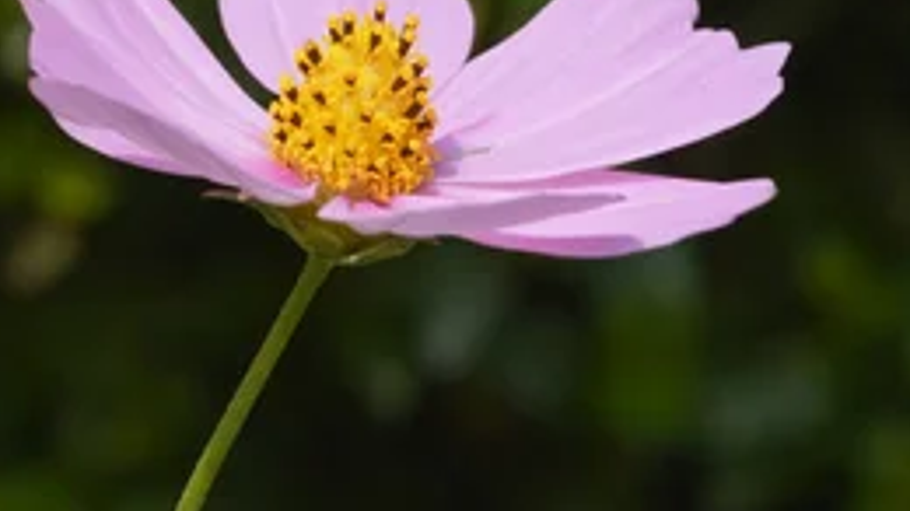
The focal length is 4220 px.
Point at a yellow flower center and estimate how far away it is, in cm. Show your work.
Position in the image: (358, 110)
Endpoints: (348, 197), (379, 1)
Size in the image = sqrt((379 - 348)^2 + (197 - 1)^2) = 198 px
Real size ≈ 1.8 cm
Distance from the camera = focal length * real size / size in the image = 4220 * 1.8 / 198 = 38.4 cm
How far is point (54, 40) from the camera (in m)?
0.335
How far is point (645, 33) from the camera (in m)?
0.366
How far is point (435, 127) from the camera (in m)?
0.376
